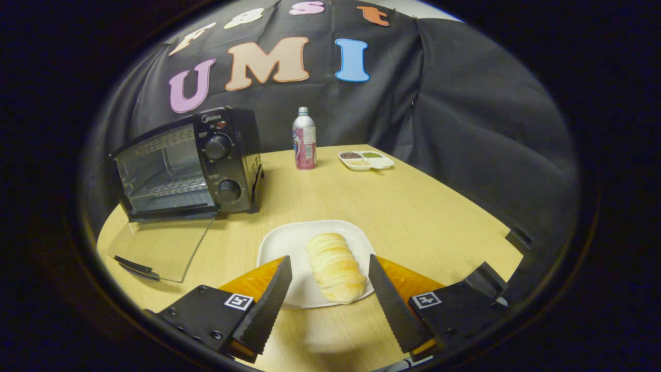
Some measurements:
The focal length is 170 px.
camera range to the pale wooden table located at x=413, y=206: 32.3 centimeters
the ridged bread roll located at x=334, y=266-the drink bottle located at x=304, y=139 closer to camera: the ridged bread roll
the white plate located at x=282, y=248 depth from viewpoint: 21.0 centimeters
